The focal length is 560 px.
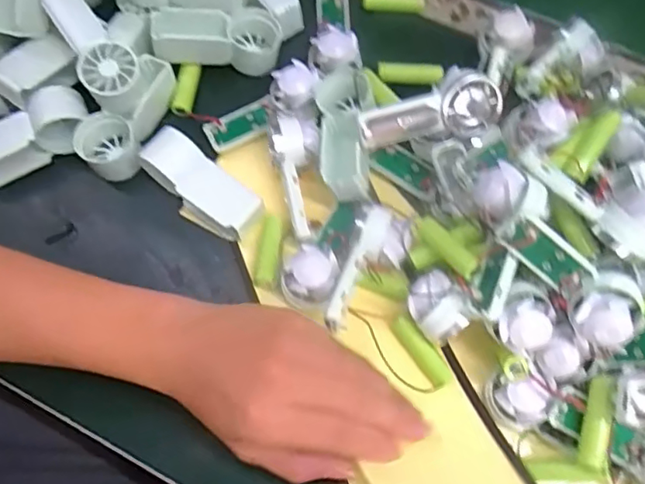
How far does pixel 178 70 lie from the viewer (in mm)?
436

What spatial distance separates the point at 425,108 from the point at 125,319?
0.23 meters

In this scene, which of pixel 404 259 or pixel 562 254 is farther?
pixel 404 259

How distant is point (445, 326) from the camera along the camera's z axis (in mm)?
341

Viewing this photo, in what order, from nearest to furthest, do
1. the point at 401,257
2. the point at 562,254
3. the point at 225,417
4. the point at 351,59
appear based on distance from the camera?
1. the point at 225,417
2. the point at 562,254
3. the point at 401,257
4. the point at 351,59

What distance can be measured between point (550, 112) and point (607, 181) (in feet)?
0.20

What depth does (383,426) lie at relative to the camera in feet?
0.99

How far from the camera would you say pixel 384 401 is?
1.005ft

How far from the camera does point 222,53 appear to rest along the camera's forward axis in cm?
43.2

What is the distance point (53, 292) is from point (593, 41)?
0.41 meters

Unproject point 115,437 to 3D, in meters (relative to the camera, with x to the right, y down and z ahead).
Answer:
(-0.133, 0.126, 0.369)

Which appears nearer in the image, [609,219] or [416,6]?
[609,219]

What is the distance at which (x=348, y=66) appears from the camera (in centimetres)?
42.3

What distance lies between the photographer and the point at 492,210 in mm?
327

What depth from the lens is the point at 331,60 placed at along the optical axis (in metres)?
0.42

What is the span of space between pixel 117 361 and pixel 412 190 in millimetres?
226

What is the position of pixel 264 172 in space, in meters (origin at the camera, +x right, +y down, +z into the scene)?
(-0.044, -0.054, 0.438)

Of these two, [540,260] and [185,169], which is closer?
[540,260]

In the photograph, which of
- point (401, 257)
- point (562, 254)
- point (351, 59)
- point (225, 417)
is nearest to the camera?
point (225, 417)

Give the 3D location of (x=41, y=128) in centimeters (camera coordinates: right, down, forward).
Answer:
(-19.8, -8.0, 40.7)

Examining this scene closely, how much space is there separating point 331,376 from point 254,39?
11.51 inches

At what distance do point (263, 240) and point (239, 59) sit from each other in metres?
0.15

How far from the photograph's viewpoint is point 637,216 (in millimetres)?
308
